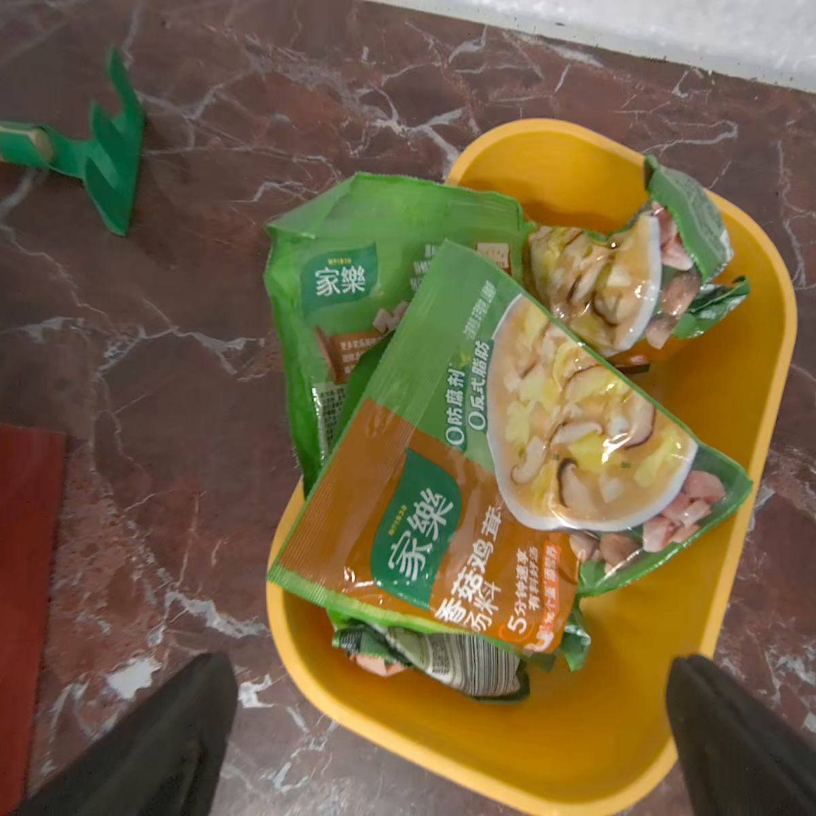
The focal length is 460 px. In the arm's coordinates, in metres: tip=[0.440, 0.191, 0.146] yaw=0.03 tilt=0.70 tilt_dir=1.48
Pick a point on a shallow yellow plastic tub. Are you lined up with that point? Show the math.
Shallow yellow plastic tub: at (573, 752)
Where the gripper would land if it went straight down: (430, 612)
Error right in the image ≈ 0.057 m
Error up in the image ≈ -0.052 m
Image right, in the arm's axes = (cos(yaw), sin(yaw)) = (cos(0.03), sin(0.03)) = (1.000, 0.030)
Image up, in the arm's axes = (-sin(yaw), cos(yaw)) = (-0.030, 1.000)
Move = error right × image right + error up × image up = 0.057 × (1.000, 0.030) + (-0.052) × (-0.030, 1.000) = (0.059, -0.050) m
New position = tip + move = (0.440, 0.191) + (0.059, -0.050) = (0.499, 0.141) m
Length of the move = √(0.059² + (-0.050)²) = 0.077 m
Lined up (within 0.02 m)? 0.077 ≥ 0.02, so no
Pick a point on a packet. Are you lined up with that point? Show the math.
Packet: at (500, 449)
Where the gripper would land if it went straight down: (430, 612)
Error right in the image ≈ 0.024 m
Error up in the image ≈ 0.053 m
Image right, in the arm's axes = (cos(yaw), sin(yaw)) = (cos(0.03), sin(0.03)) = (1.000, 0.030)
Image up, in the arm's axes = (-sin(yaw), cos(yaw)) = (-0.030, 1.000)
Move = error right × image right + error up × image up = 0.024 × (1.000, 0.030) + 0.053 × (-0.030, 1.000) = (0.022, 0.054) m
New position = tip + move = (0.440, 0.191) + (0.022, 0.054) = (0.462, 0.245) m
Length of the move = √(0.022² + 0.054²) = 0.058 m
Lined up (within 0.02 m)? 0.058 ≥ 0.02, so no
